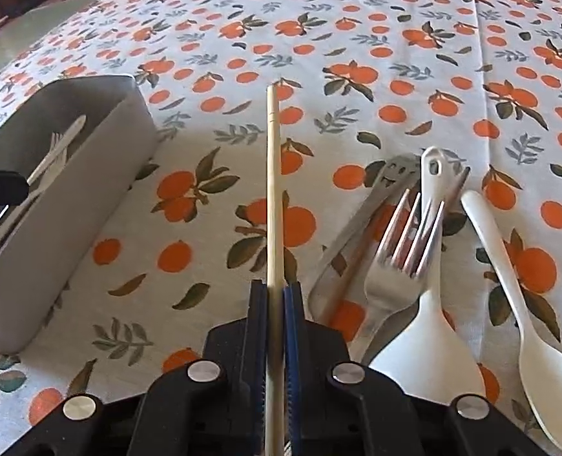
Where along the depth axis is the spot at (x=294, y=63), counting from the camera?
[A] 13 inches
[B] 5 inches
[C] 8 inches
[A] 13 inches
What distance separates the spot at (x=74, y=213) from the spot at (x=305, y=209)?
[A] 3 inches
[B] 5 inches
[B] 5 inches
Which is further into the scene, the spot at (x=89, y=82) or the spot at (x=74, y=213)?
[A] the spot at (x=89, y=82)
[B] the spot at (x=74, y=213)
[A] the spot at (x=89, y=82)
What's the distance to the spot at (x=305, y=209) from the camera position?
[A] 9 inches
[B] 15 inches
[A] 9 inches
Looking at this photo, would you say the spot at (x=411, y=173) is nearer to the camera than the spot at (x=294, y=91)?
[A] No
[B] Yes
[B] Yes
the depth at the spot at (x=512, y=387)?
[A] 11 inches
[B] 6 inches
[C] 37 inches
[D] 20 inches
[B] 6 inches
